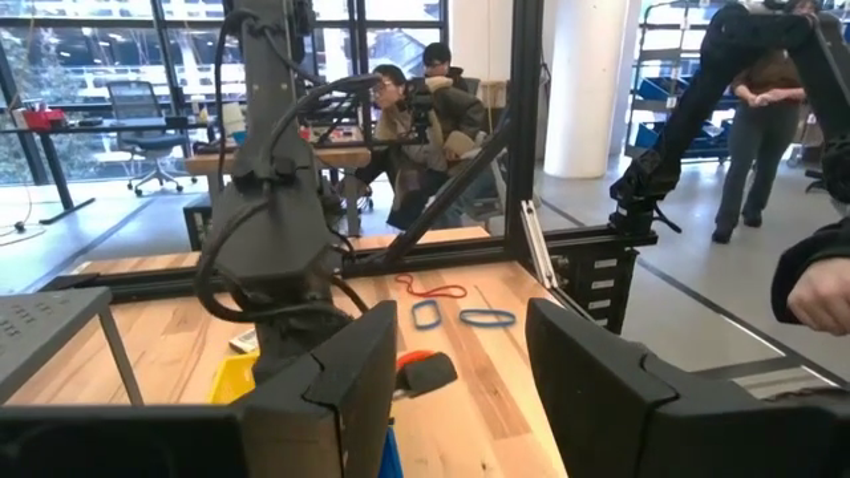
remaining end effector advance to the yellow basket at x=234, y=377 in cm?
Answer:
24.1 cm
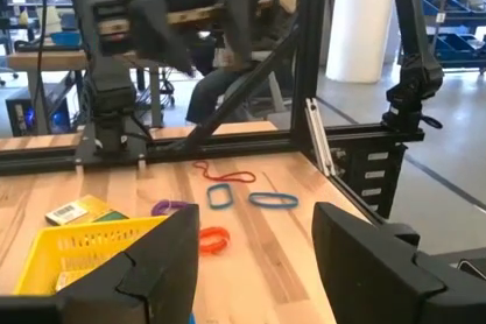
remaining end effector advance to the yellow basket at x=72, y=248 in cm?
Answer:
25.7 cm
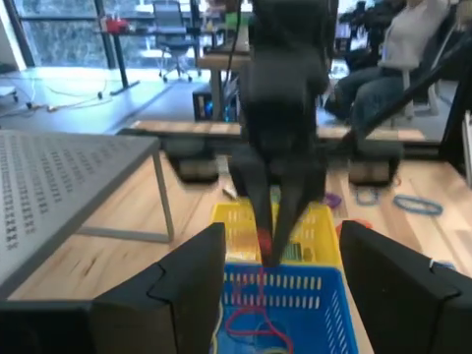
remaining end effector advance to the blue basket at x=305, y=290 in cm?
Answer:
17.8 cm
